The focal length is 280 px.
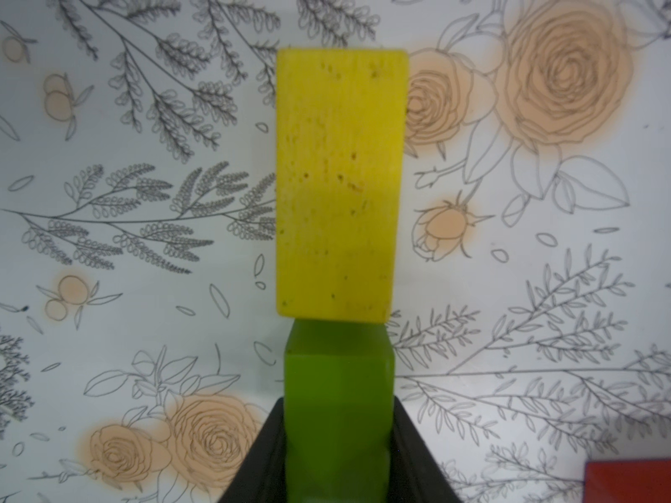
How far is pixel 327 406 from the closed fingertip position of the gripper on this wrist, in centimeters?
2.1

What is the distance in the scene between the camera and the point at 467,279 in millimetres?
99

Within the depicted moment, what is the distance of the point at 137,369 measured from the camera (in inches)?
4.33

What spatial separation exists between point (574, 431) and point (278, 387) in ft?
0.372

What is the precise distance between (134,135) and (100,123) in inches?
0.47

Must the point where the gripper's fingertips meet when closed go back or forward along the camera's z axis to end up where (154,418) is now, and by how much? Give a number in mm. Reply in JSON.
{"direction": "forward", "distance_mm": 18}

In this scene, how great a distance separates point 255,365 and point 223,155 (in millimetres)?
73

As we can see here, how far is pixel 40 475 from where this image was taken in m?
0.121

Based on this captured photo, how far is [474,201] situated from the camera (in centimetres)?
9.4

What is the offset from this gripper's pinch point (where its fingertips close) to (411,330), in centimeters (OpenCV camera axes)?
(2.8, -2.3, 0.7)

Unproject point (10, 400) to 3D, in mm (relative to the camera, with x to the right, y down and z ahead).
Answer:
(-134, 57, 115)

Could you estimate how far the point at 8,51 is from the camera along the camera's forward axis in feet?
0.298

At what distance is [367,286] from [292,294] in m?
0.019

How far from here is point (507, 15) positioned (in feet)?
0.275

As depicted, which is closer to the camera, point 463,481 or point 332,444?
point 332,444

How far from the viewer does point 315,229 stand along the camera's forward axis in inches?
2.68

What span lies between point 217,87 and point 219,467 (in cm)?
13.6

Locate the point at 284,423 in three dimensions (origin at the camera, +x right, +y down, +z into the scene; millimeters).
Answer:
(-14, 45, 80)

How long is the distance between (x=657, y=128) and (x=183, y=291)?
164 millimetres

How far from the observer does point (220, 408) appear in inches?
4.39

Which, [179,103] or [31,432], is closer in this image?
[179,103]

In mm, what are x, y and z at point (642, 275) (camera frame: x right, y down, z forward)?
(104, 8, 96)

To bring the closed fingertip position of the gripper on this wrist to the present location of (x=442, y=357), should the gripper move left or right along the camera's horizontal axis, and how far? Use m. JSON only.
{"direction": "right", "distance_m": 0.040}

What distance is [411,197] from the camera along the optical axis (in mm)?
94
